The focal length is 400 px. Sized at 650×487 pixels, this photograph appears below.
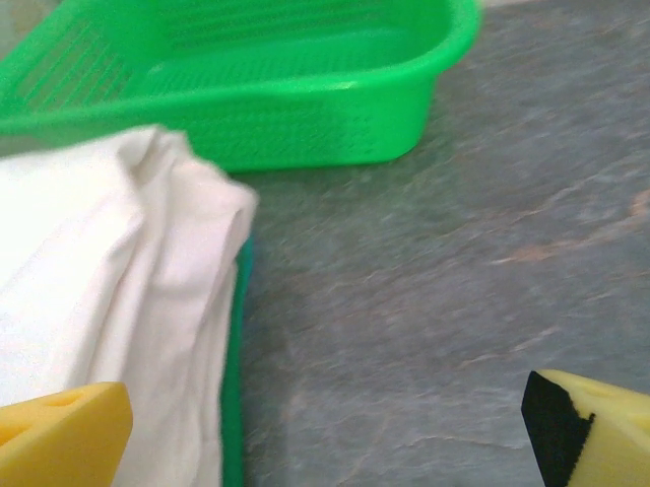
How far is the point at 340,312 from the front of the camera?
0.244m

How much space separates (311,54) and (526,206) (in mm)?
271

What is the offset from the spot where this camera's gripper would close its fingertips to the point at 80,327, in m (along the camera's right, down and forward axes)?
(-0.085, -0.006, 0.045)

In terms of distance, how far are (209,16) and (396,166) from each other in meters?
0.285

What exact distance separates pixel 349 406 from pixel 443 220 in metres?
0.135

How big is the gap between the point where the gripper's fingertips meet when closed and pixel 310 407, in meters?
0.133

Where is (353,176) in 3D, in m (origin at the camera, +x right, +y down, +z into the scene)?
(0.026, -0.053, 0.309)

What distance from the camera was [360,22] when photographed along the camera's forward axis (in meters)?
0.407

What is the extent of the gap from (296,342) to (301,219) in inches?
3.72

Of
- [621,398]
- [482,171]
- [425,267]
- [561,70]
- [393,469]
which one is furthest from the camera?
[561,70]

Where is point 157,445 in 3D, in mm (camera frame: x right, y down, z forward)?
(-62, 77, 151)

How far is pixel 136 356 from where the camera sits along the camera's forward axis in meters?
0.151

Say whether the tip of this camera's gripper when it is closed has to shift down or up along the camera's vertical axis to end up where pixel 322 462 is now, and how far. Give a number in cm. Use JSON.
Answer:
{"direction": "down", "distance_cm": 7.4}

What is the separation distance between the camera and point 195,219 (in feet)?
0.606

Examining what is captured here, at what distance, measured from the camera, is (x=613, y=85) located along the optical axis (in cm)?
30.9

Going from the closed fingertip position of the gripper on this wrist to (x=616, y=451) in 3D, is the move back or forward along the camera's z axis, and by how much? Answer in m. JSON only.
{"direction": "back", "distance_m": 0.028}

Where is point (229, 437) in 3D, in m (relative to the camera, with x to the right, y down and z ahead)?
(-0.046, 0.099, 0.202)

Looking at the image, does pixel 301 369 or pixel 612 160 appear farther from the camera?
pixel 612 160

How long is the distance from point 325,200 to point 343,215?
2.2cm

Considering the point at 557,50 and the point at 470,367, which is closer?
the point at 470,367

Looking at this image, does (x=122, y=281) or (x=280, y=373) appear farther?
(x=280, y=373)

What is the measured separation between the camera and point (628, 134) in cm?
27.9

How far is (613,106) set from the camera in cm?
29.7

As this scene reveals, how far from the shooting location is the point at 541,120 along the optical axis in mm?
303

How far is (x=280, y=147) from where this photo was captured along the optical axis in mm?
285

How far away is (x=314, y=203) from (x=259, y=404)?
5.77 inches

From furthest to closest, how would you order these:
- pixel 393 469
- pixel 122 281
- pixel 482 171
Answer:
pixel 482 171 → pixel 393 469 → pixel 122 281
